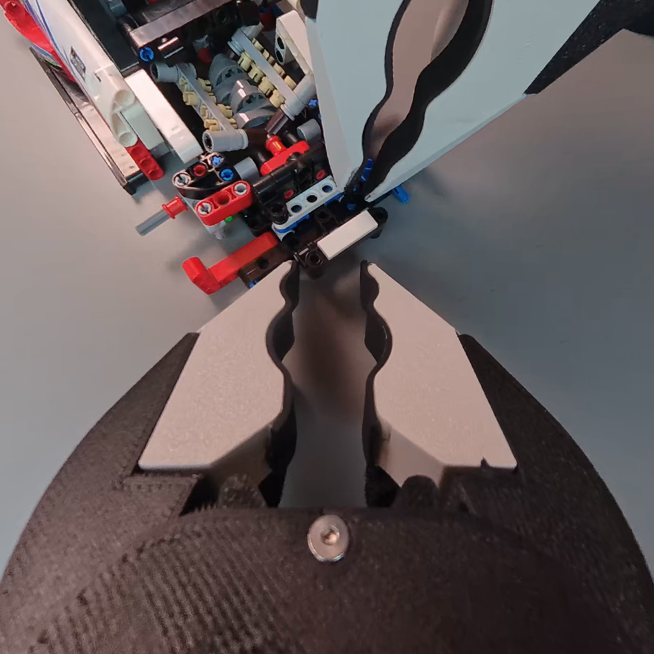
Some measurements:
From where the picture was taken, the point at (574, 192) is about 17cm away.
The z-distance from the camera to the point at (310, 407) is 15cm.
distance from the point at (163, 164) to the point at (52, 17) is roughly 6cm
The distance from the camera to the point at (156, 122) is 12cm.
